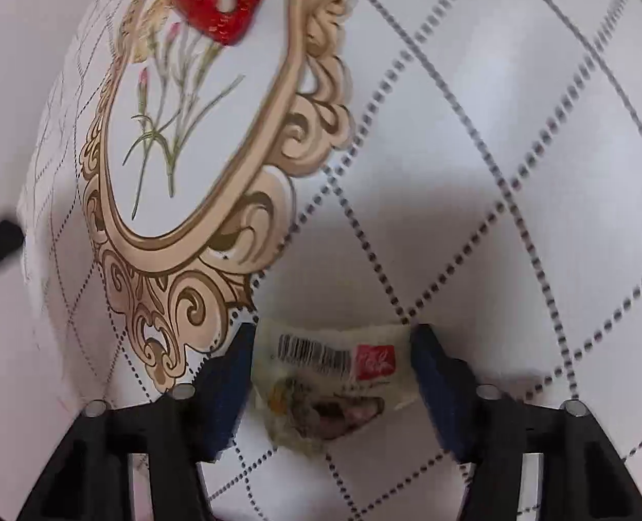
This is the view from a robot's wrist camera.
the point at (312,285) distance to camera: 12.5 centimetres
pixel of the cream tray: no cream tray visible
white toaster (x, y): can't see any white toaster
distance between the point at (512,7) and the checked tablecloth located at (516,130): 5.6 centimetres
camera distance the point at (387,244) minus the point at (471,391): 4.0 centimetres
